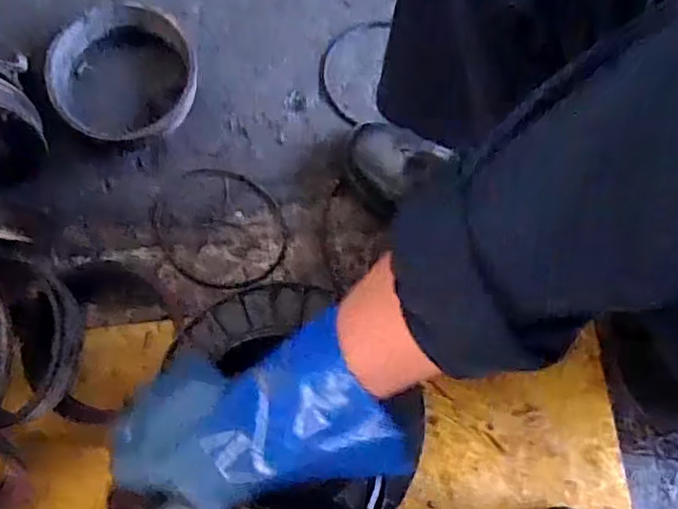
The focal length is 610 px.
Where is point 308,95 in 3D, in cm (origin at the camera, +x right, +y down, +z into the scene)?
(-3.9, -19.4, 76.2)

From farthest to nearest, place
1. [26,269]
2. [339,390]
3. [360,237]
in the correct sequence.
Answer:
[360,237] > [26,269] > [339,390]

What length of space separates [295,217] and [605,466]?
0.433m

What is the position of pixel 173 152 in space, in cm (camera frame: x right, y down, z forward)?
(-20.2, -12.3, 73.7)

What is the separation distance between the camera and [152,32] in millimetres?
751

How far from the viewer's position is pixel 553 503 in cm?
63.6

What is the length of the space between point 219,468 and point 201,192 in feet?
1.362

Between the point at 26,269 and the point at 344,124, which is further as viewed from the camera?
the point at 344,124

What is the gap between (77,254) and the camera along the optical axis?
690 millimetres

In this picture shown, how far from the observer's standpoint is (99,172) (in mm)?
720

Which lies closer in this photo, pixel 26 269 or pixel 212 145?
pixel 26 269

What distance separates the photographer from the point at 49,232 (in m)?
0.690

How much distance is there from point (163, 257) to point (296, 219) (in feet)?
0.538

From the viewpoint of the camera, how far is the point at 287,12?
2.596 feet

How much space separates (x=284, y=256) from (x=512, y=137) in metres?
0.446

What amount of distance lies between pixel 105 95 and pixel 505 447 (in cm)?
62.6

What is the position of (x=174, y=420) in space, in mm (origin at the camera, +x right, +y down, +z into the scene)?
(-114, 114, 404)

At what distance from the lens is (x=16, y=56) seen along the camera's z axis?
0.727 metres

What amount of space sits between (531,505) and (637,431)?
0.143m

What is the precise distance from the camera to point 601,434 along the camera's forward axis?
26.54 inches

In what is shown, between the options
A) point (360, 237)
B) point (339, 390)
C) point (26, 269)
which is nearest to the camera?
point (339, 390)

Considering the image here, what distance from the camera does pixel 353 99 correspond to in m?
0.771

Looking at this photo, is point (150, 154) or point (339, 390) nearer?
point (339, 390)
